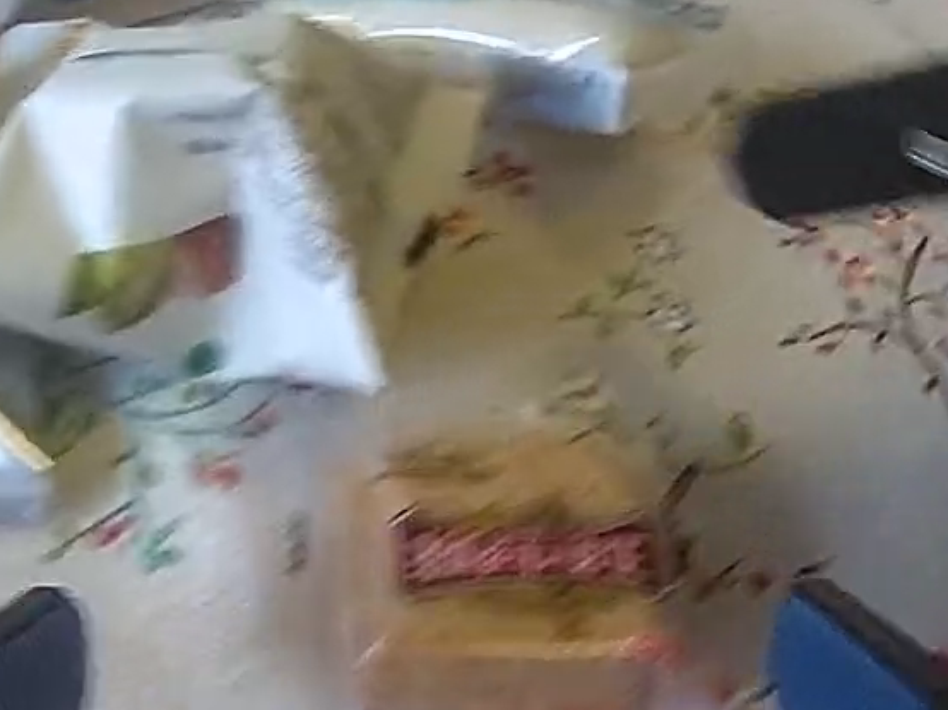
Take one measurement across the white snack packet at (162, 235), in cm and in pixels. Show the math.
Real size ≈ 5.1 cm
Endpoints: (133, 357), (214, 25)
Size in the image = √((214 − 133)² + (357 − 25)²) = 342 px
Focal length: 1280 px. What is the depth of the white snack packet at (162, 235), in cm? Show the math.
Distance from the camera = focal length × real size / size in the image = 1280 × 5.1 / 342 = 19.1 cm
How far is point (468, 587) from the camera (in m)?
0.158
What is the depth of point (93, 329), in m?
0.181
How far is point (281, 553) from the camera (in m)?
0.184
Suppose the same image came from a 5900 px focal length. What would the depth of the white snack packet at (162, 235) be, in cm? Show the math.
Distance from the camera = focal length × real size / size in the image = 5900 × 5.1 / 342 = 88.0 cm
